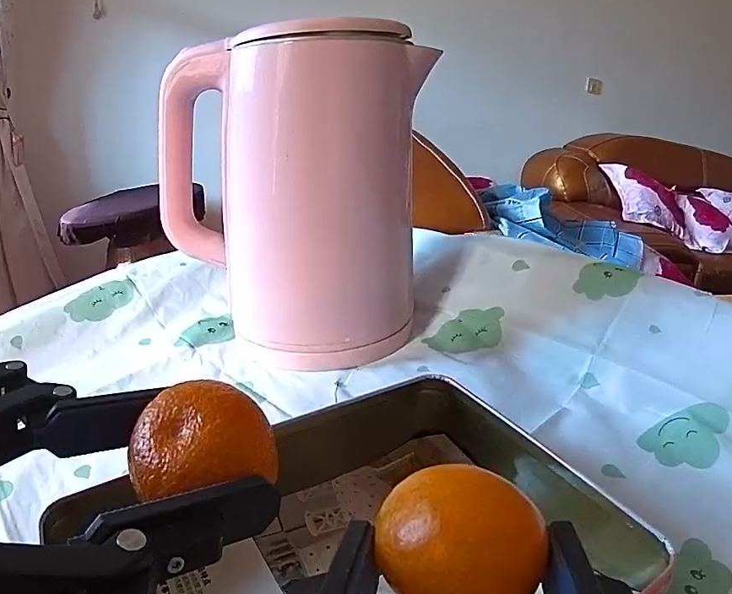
which nearer the mandarin at pixel (x=202, y=441) vs the orange at pixel (x=461, y=544) ... The orange.
the tray at pixel (x=535, y=462) camera distance ... 19.8 centimetres.
the spot at pixel (x=667, y=467) distance from viewpoint ... 24.1 centimetres.
more distant of the spot at pixel (x=230, y=265) / the spot at pixel (x=213, y=144) ... The spot at pixel (x=213, y=144).
depth of the spot at pixel (x=525, y=468) ... 20.5 centimetres.
camera-to-spot at pixel (x=147, y=591) distance ... 9.0 centimetres.
estimated depth of the spot at pixel (x=596, y=104) ... 256.6 centimetres.
true distance the orange at pixel (x=461, y=544) to the spot at pixel (x=213, y=144) ... 232.8 centimetres.
